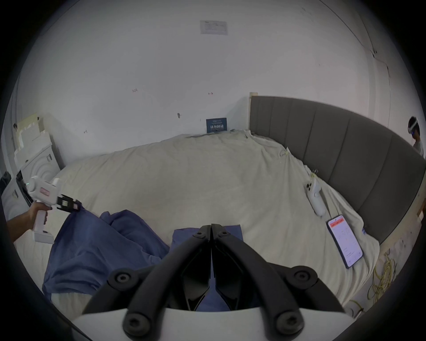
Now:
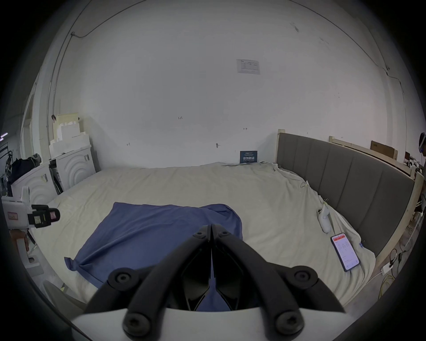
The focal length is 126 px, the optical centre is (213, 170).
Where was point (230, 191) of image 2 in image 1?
[190, 167]
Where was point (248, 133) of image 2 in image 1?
[214, 98]
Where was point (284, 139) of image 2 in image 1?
[257, 102]
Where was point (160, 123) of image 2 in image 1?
[114, 100]
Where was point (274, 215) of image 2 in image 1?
[249, 195]
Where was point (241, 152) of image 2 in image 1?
[208, 121]
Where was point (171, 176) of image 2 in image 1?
[127, 158]
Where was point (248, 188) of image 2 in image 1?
[214, 161]
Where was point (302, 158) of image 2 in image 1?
[280, 122]
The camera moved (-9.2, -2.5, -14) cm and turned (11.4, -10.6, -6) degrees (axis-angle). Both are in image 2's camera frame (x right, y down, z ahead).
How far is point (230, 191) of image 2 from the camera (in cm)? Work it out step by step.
Same point in image 1: (190, 167)
Lens distortion: small
With the camera's turn undone = (190, 167) rotated by (-11.4, 10.6, 6) degrees = (213, 191)
Shift in x = 213 − 230 = -17 px
Pixels from centre = 213 − 213 = 0 px
Depth = (focal length × move right − pixels from centre × move ahead) ÷ shift = (126 × (-9.2) − 0 × (-14)) ÷ (-17) = (-1159.2 − 0) ÷ (-17) = -1159.2 ÷ (-17) = 68.2 cm
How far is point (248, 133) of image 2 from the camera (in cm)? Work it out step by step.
Same point in image 1: (214, 98)
Lens distortion: too large to triangulate
Depth by eye ≈ 114.2 cm
